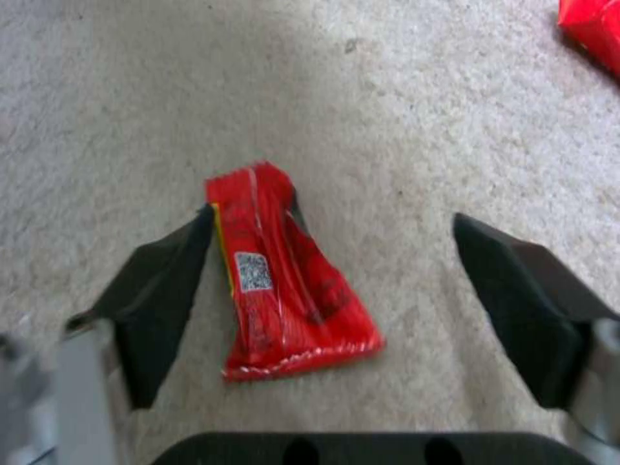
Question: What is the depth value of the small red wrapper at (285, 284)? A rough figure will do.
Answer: around 12 cm

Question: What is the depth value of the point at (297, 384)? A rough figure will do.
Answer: around 11 cm

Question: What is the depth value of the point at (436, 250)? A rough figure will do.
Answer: around 15 cm

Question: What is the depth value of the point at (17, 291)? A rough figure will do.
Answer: around 11 cm

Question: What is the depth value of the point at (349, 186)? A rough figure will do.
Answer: around 16 cm

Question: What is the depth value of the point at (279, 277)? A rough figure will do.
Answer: around 12 cm

